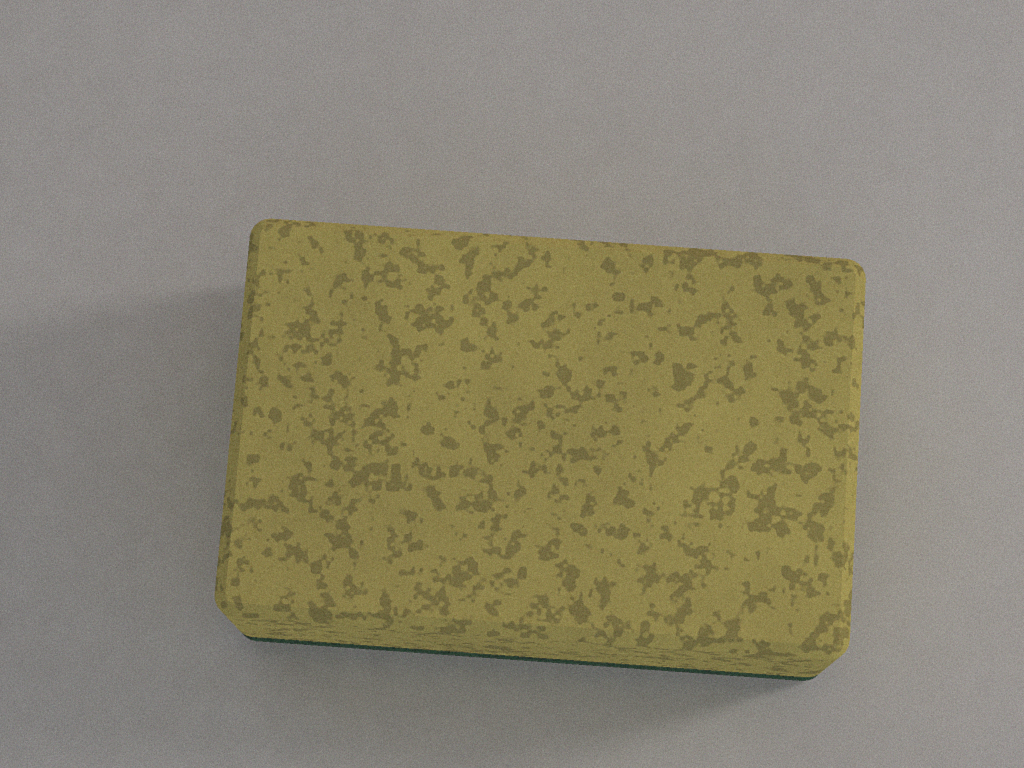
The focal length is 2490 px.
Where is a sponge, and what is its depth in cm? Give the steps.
Position in the image: (544, 450)
Endpoints: (231, 427), (856, 472)
Apparent size = √((856 − 231)² + (472 − 427)²) = 627 px
Actual size ≈ 10.3 cm
Distance = focal length × actual size / apparent size = 2490 × 10.3 / 627 = 40.9 cm
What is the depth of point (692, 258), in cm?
41.6
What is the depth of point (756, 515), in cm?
40.7
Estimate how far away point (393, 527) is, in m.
0.406
